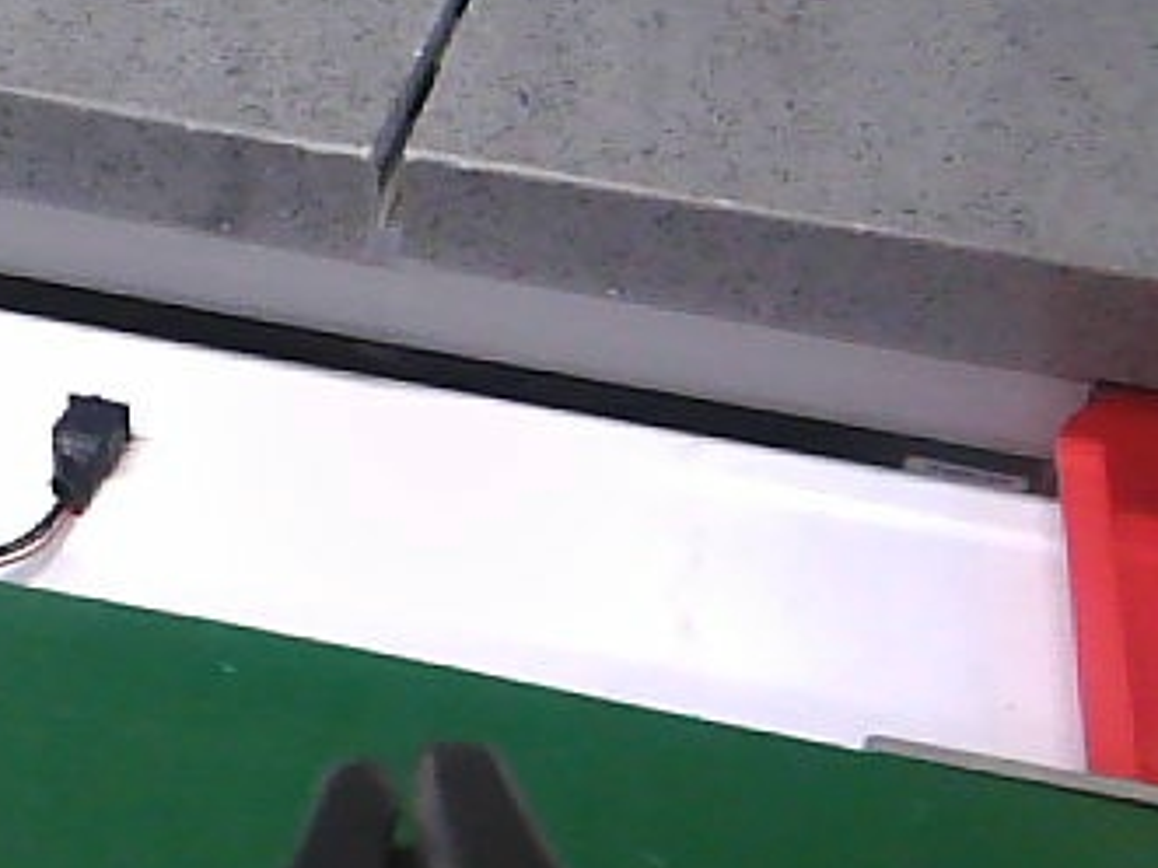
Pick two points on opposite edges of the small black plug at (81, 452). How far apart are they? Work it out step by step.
True span ~ 3.5 cm
Edge pixels: (60, 497), (108, 400)
Apparent span = sqrt((108 - 60)**2 + (497 - 400)**2) = 108 px
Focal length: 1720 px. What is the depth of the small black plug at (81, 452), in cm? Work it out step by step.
Distance from the camera = focal length * true span / apparent span = 1720 * 3.5 / 108 = 55.7 cm
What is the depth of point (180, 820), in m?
0.363
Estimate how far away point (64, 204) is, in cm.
55.0
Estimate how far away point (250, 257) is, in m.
0.560
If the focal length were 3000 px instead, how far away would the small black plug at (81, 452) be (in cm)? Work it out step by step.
Distance from the camera = focal length * true span / apparent span = 3000 * 3.5 / 108 = 97.2 cm
